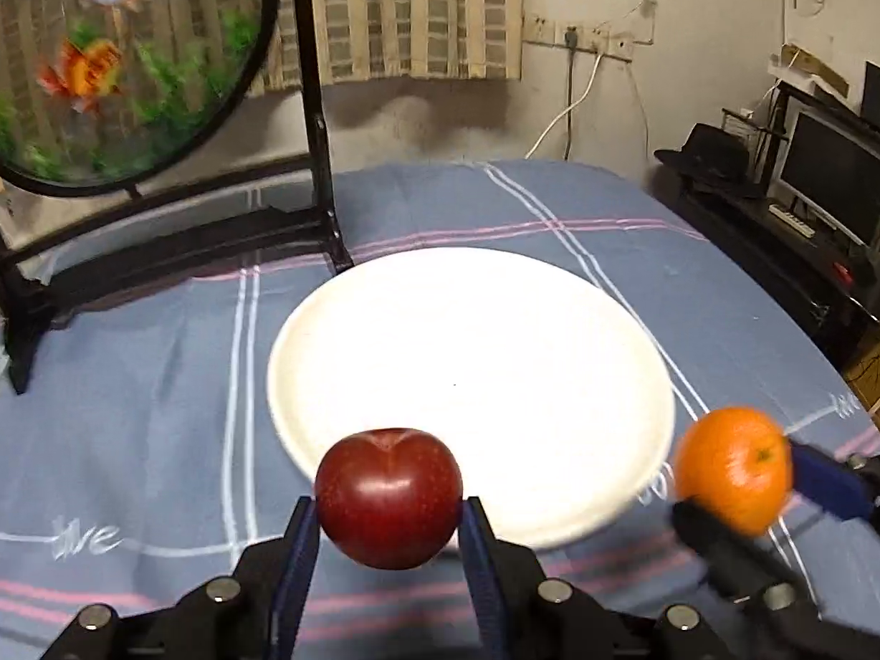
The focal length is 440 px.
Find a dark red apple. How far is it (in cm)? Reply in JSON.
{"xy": [389, 499], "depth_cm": 10.6}
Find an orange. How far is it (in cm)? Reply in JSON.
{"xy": [733, 469], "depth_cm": 9.7}
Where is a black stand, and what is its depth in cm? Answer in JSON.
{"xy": [115, 62], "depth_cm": 22.5}
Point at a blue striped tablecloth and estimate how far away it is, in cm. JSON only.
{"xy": [115, 456], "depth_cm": 25.8}
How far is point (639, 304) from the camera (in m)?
0.328
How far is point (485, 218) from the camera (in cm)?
42.3
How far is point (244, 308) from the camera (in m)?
0.365
